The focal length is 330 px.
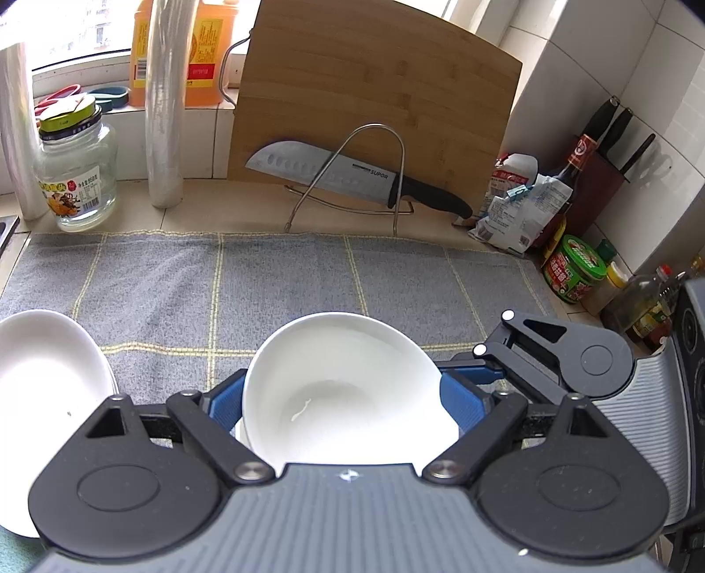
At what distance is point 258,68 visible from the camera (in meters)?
0.271

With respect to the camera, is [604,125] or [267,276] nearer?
[267,276]

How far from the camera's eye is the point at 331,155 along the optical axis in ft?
1.111

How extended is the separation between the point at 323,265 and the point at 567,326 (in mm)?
267

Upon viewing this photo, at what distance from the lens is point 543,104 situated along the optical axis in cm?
40.9

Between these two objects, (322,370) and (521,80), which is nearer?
(322,370)

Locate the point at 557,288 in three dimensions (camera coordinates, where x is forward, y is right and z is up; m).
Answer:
(0.476, 0.353, 0.012)

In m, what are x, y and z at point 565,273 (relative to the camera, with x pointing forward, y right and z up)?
(0.456, 0.357, 0.037)

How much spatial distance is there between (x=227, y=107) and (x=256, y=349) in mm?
301

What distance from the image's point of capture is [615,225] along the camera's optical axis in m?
0.468

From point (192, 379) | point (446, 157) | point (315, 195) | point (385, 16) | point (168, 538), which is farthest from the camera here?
point (315, 195)

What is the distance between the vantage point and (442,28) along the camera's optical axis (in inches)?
11.19

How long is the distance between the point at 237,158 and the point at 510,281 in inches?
16.17

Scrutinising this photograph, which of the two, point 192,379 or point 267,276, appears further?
point 267,276

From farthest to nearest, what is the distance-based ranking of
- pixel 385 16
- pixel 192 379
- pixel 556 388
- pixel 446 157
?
pixel 446 157, pixel 385 16, pixel 192 379, pixel 556 388

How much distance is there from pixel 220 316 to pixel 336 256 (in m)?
0.152

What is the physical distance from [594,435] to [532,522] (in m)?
0.044

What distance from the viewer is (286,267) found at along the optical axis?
0.348 meters

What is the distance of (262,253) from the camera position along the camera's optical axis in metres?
0.350

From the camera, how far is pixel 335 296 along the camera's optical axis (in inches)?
13.45

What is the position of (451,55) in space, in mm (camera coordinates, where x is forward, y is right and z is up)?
(308, 125, 294)

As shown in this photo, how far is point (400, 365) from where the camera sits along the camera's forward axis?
16.8 cm

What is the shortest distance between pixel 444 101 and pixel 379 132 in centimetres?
9.8
